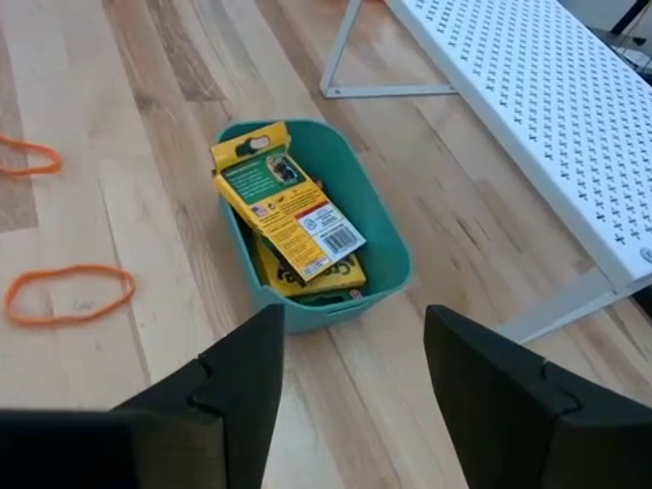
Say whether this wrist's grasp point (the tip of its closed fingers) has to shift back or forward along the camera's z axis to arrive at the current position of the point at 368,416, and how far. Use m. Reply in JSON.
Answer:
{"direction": "forward", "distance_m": 0.182}

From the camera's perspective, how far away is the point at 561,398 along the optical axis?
6.2 centimetres

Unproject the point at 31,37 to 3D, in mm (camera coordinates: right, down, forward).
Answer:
(-265, -187, 389)

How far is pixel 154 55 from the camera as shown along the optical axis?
0.43 metres

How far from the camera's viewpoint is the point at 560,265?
17.32 inches

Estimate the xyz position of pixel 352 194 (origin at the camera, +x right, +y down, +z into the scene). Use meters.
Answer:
(0.020, -0.039, 0.347)

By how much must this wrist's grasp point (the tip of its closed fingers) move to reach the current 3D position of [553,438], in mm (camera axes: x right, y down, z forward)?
(22, 6, -51)

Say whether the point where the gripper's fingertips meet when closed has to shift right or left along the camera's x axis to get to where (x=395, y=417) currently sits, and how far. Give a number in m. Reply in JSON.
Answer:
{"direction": "right", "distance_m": 0.039}

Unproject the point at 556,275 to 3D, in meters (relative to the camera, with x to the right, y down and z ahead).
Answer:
(0.222, 0.030, 0.430)

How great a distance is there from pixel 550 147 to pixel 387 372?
0.607 feet

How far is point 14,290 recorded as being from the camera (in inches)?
10.39

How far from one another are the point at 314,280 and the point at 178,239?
104 mm

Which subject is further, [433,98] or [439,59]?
[433,98]

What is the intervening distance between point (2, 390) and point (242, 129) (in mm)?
217

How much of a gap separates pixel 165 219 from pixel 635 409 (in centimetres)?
31.4

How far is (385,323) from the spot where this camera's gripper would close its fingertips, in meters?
0.23

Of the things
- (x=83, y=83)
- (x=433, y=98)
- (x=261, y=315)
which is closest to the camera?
(x=261, y=315)

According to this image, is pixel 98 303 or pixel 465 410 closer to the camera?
pixel 465 410

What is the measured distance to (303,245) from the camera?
300 mm

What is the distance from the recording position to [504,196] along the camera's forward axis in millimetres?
477

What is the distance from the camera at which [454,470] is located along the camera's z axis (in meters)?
0.29

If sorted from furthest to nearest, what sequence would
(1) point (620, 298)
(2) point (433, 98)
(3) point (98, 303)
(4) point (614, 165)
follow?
(2) point (433, 98)
(1) point (620, 298)
(4) point (614, 165)
(3) point (98, 303)

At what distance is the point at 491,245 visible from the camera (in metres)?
0.42

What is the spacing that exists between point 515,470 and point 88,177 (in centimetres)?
34.2

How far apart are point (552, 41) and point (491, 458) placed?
0.42 metres

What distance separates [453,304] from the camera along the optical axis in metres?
0.37

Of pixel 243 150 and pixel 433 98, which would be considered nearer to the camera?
pixel 243 150
